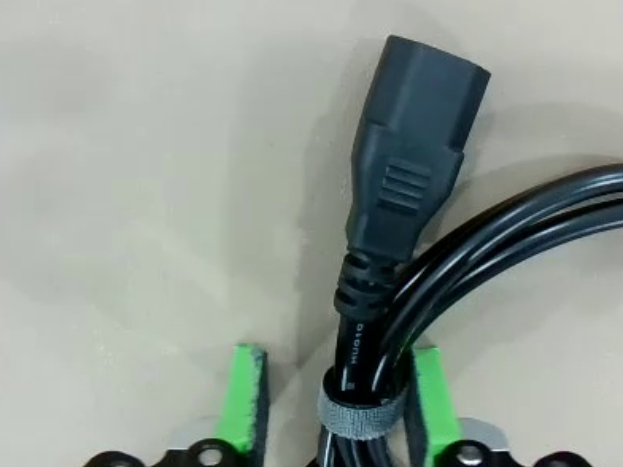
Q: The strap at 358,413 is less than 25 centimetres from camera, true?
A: Yes.
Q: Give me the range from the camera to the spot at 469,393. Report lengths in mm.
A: 157 millimetres.
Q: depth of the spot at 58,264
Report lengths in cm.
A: 14.5 centimetres.
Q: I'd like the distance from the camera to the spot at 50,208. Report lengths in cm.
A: 13.8 centimetres.
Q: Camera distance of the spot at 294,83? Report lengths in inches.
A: 4.9 inches.
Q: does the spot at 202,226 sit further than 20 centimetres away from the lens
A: No.
